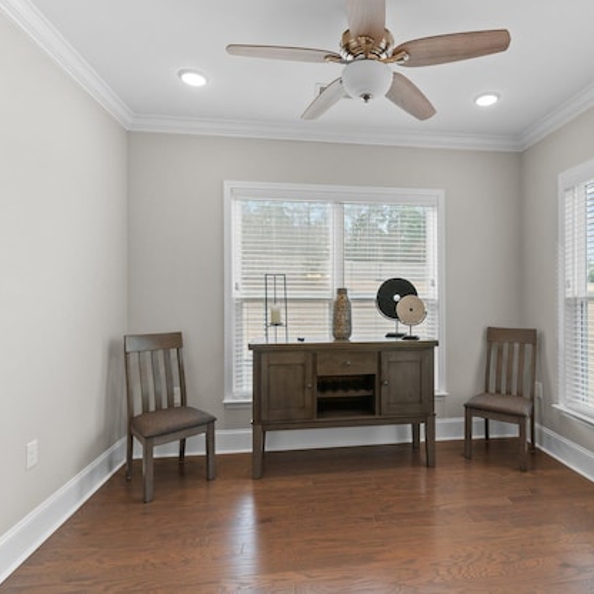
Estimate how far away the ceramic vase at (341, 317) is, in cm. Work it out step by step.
Edges: (342, 287), (342, 341)
Physical span ~ 41.7 cm
Apparent span = 341 - 287 = 54 px
Focal length ~ 450 px
Distance from the camera = focal length * physical span / apparent span = 450 * 41.7 / 54 = 347.5 cm
